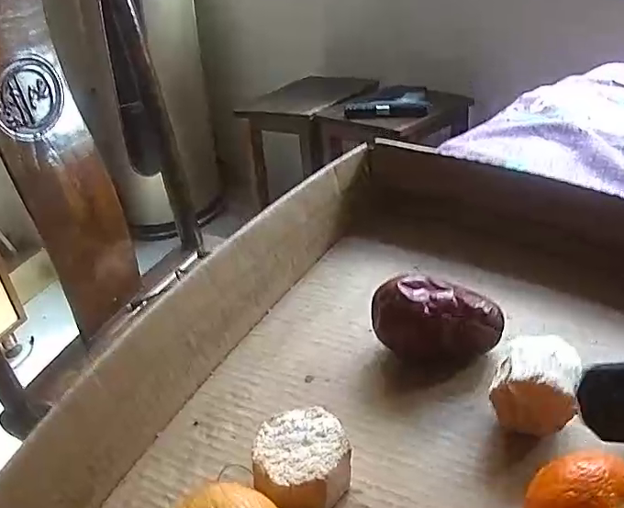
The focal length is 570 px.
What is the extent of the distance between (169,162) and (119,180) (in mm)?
1229

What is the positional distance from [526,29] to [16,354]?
1.68 meters

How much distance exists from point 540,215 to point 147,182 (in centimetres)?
178.2

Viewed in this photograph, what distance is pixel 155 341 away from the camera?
19.2cm

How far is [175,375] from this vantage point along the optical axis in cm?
20.0

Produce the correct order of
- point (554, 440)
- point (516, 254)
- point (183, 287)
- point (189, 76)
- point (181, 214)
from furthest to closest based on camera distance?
1. point (189, 76)
2. point (181, 214)
3. point (516, 254)
4. point (183, 287)
5. point (554, 440)

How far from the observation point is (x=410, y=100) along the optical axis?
4.599 ft

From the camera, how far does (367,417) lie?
0.603 ft

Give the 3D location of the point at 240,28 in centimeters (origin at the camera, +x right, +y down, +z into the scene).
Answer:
(-26.4, -79.0, 183.8)

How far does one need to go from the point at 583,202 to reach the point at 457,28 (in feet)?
4.42

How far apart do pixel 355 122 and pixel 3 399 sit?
1.01 m

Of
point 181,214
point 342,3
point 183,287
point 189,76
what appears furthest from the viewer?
point 189,76

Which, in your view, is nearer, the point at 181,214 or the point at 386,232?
the point at 386,232

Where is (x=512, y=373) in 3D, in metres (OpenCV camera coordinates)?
(0.061, 0.035, 0.161)

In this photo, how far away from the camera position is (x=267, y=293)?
0.796 ft

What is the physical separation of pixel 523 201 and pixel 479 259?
0.123ft

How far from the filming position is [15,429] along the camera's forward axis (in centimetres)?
60.0

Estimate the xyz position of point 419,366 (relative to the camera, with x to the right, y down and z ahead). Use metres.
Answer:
(0.040, 0.041, 0.203)

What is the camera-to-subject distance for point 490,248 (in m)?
0.27

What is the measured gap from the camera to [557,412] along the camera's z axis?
15.8cm

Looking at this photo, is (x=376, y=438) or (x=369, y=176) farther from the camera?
(x=369, y=176)

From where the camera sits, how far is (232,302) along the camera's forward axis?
0.738 ft

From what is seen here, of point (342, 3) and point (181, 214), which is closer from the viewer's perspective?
point (181, 214)
